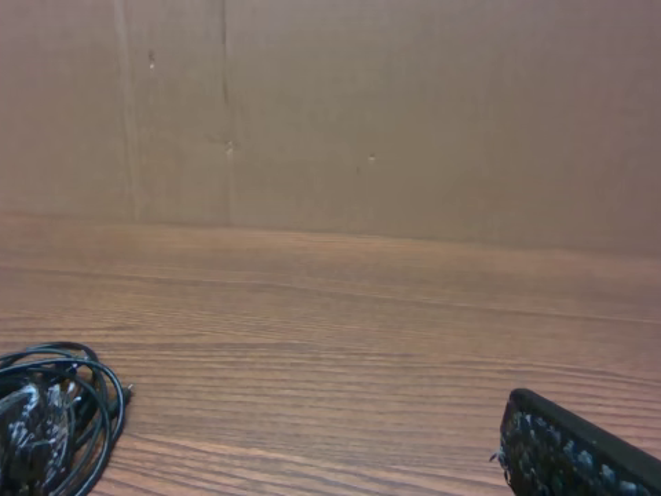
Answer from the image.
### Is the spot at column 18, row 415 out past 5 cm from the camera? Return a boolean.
True

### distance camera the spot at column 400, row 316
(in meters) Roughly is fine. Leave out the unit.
0.46

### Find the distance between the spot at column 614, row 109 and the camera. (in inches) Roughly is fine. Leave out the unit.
22

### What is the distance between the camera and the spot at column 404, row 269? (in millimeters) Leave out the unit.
552

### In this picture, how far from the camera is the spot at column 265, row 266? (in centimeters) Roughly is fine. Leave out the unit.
54

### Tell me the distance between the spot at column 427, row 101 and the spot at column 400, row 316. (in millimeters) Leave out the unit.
275

